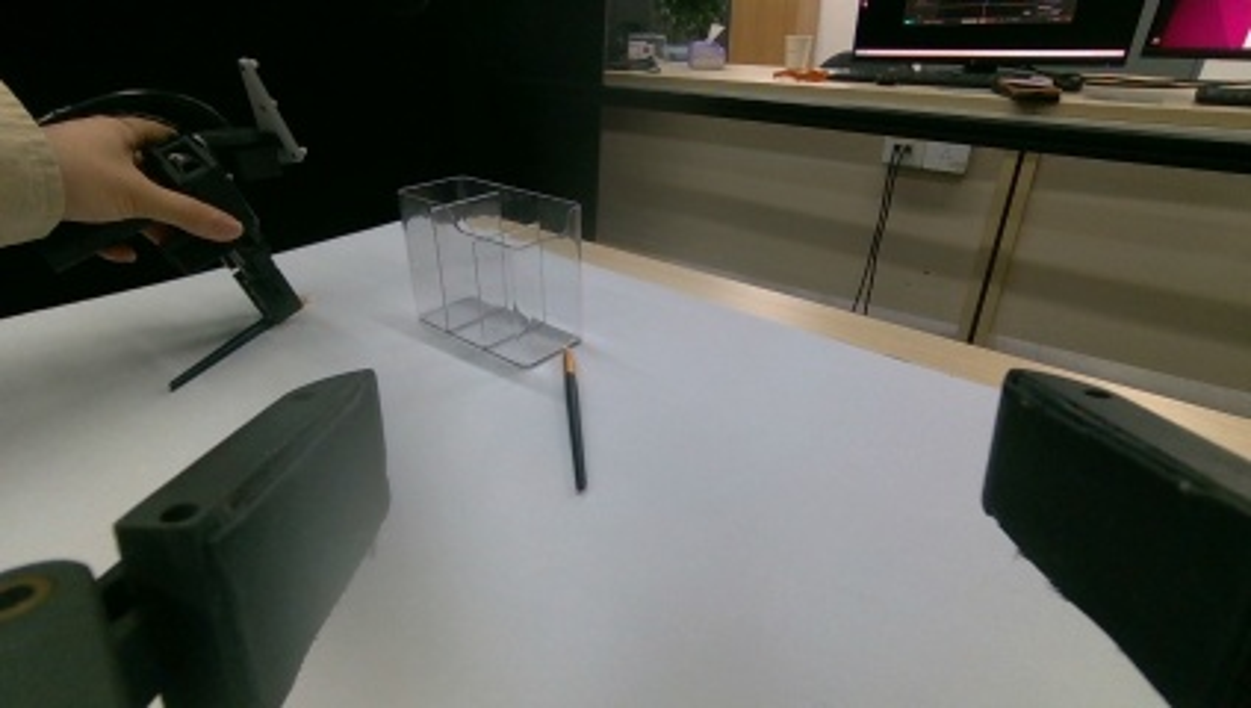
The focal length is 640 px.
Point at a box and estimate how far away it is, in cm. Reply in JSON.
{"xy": [488, 299], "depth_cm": 42.4}
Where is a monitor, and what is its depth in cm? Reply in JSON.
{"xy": [986, 33], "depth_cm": 152.3}
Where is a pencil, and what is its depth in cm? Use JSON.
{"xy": [570, 361], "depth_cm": 42.6}
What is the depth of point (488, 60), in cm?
129.2
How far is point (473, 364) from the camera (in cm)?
43.7
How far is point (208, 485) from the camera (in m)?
0.060
